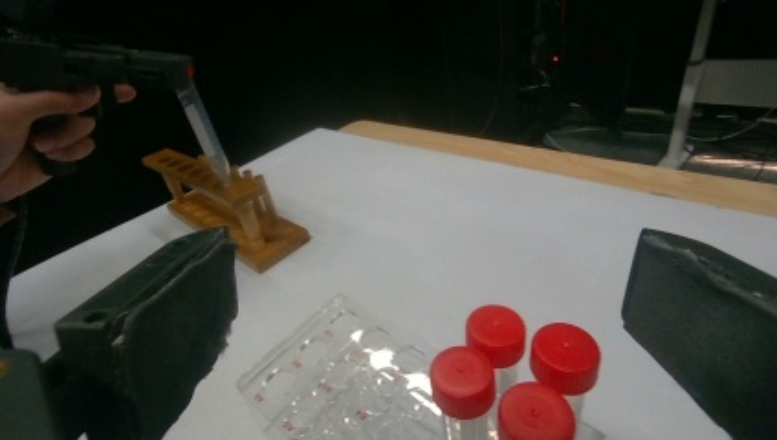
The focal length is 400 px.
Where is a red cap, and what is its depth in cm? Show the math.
Pixel: (462, 371)
Opposite edges: (431, 383), (493, 383)
Size in the image = 493 - 431 = 62 px
True size ≈ 1.9 cm
Depth = focal length * true size / size in the image = 400 * 1.9 / 62 = 12.3 cm
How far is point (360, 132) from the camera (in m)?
0.743
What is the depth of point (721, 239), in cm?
32.7
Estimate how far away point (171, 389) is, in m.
0.068
